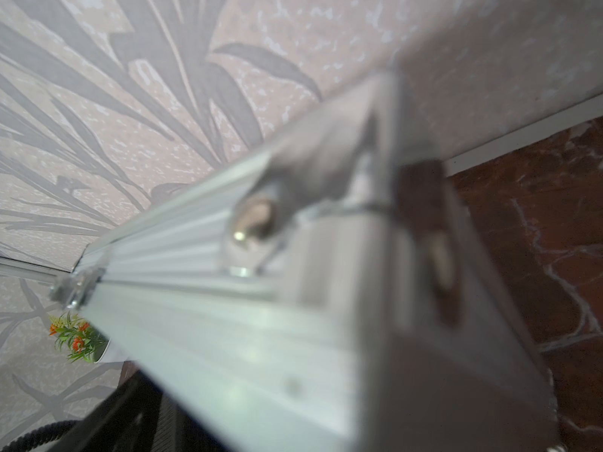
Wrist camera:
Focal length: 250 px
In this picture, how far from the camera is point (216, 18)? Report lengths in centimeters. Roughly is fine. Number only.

18

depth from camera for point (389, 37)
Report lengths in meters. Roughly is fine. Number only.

0.19

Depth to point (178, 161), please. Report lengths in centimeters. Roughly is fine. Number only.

30

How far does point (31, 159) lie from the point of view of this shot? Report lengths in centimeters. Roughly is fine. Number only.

29

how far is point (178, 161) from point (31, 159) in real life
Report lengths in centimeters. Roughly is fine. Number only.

19

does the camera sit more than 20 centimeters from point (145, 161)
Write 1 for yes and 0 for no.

1

